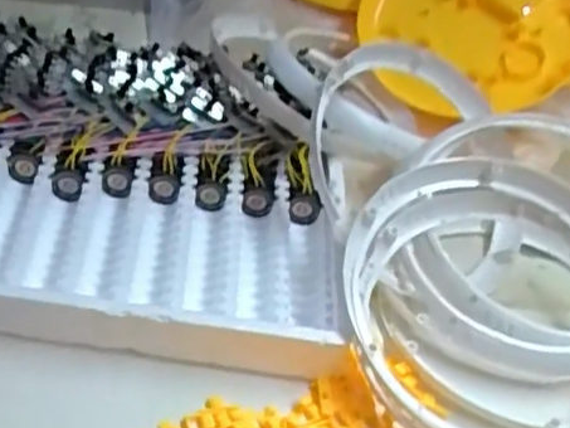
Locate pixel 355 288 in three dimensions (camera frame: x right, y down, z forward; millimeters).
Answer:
(42, 45, 492)

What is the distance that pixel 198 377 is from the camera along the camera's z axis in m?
0.471

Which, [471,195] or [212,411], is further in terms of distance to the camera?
[471,195]

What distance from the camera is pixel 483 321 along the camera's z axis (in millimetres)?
520

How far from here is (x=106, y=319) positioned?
0.448 metres

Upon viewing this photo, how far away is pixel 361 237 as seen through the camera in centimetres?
49.9

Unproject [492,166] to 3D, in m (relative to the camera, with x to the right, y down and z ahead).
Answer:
(0.127, -0.029, 0.517)

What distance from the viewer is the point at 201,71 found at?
60.2 centimetres

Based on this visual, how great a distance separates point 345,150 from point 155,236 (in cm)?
15.4

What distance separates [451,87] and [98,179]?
273 mm

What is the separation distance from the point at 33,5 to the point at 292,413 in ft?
1.512

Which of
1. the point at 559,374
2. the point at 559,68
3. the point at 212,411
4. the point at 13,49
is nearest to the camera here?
the point at 212,411

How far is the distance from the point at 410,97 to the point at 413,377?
27.0 cm

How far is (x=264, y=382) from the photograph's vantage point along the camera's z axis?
1.563 ft

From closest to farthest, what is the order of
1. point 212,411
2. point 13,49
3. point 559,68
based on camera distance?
point 212,411 → point 13,49 → point 559,68

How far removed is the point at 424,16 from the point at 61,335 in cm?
43.0

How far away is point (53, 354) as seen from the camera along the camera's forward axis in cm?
46.4

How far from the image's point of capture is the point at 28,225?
0.513 meters

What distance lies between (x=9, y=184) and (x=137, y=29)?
0.267 m

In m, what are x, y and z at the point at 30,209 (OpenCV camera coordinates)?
(-0.172, -0.003, 0.524)

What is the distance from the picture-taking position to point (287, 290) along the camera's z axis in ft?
1.667

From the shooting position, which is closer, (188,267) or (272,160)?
(188,267)

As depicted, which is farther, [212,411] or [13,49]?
[13,49]
